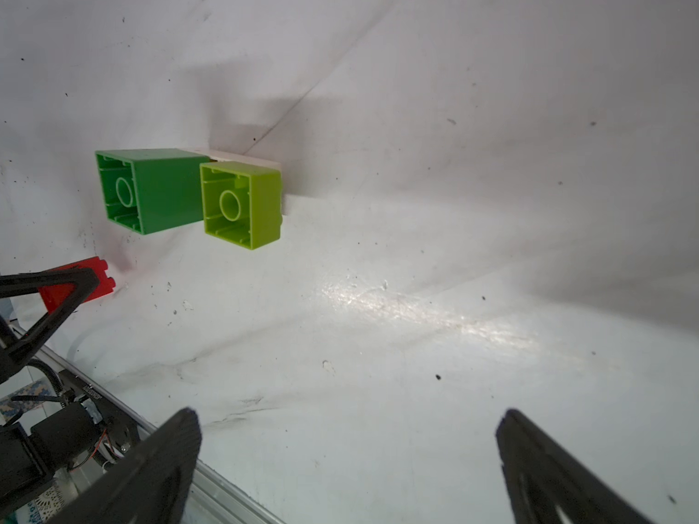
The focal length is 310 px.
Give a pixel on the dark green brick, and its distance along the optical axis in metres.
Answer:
[155,191], 0.139 metres

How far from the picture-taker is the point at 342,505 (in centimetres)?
22.9

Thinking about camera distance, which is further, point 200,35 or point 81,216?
point 81,216

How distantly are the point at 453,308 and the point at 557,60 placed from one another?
0.310 feet

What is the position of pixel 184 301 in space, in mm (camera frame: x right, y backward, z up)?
(-135, -253, -30)

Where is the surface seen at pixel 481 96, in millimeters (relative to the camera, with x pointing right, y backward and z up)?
(49, -114, 57)

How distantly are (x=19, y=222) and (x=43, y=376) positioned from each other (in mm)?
208

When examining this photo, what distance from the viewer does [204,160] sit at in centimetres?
15.4

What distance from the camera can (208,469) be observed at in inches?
12.76

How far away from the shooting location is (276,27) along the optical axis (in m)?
0.145

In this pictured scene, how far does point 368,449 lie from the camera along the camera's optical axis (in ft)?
0.650

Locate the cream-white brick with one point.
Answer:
(245, 158)

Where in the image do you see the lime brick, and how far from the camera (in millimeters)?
(242, 204), 135 millimeters

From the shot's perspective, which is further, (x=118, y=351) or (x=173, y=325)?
(x=118, y=351)

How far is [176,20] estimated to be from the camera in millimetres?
173

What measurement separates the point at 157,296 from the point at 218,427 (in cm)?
12.5

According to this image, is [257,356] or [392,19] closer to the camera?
[392,19]

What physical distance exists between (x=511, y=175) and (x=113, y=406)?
0.514 m

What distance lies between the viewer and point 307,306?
18.7cm

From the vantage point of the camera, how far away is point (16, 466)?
14.05 inches
